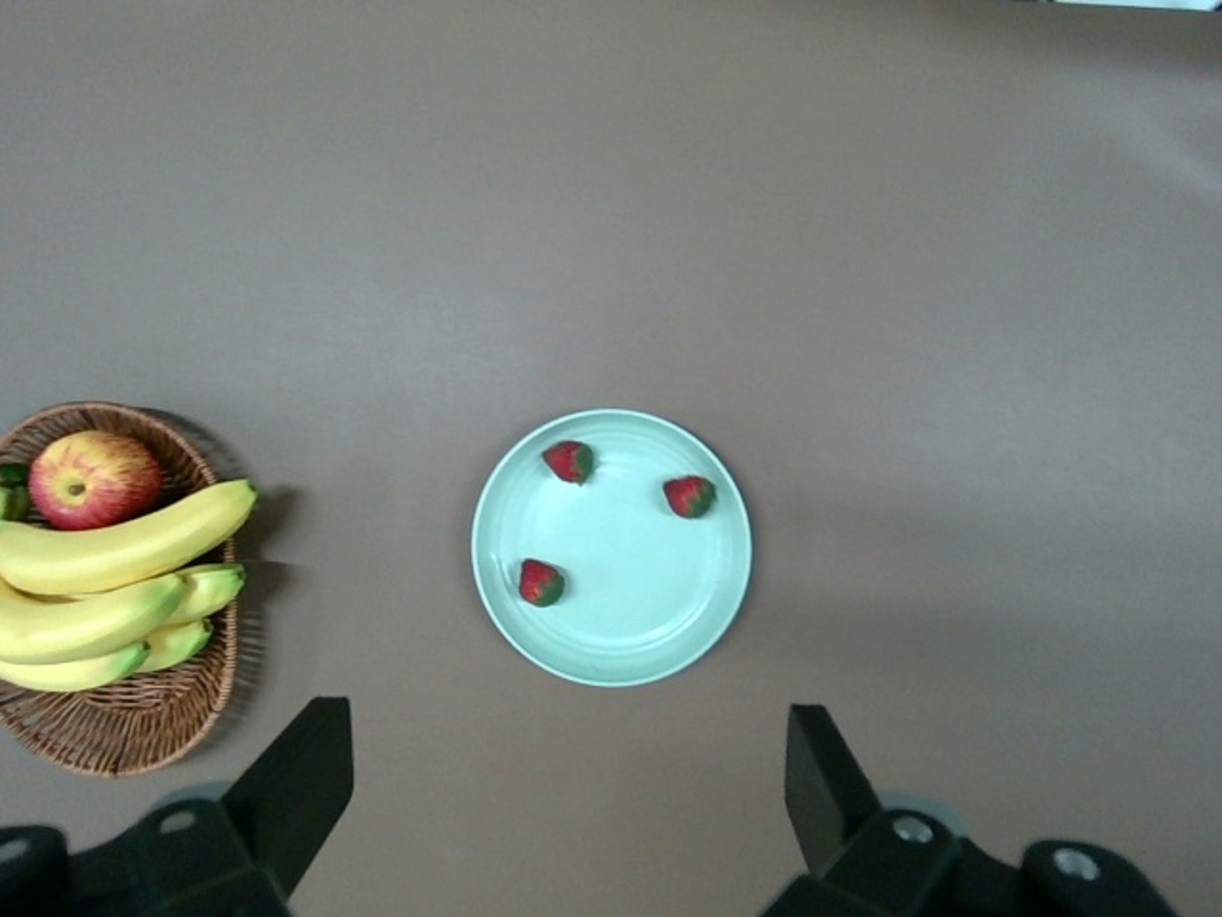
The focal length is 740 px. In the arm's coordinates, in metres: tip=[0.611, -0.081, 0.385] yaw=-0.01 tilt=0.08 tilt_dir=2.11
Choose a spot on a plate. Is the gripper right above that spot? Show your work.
Plate: at (629, 623)
Going straight down, the gripper lands at: (627, 542)
Error right in the picture ≈ 0.000 m
Error up in the picture ≈ -0.061 m
Picture right, in the arm's axes = (cos(yaw), sin(yaw)) = (cos(-0.01), sin(-0.01)) = (1.000, -0.010)
Picture up, in the arm's axes = (-sin(yaw), cos(yaw)) = (0.010, 1.000)
Move = error right × picture right + error up × picture up = 0.000 × (1.000, -0.010) + (-0.061) × (0.010, 1.000) = (-0.001, -0.061) m
New position = tip + move = (0.611, -0.081) + (-0.001, -0.061) = (0.610, -0.142) m
Length of the move = √((-0.001)² + (-0.061)²) = 0.061 m
Lined up (within 0.02 m)? 0.061 ≥ 0.02, so no
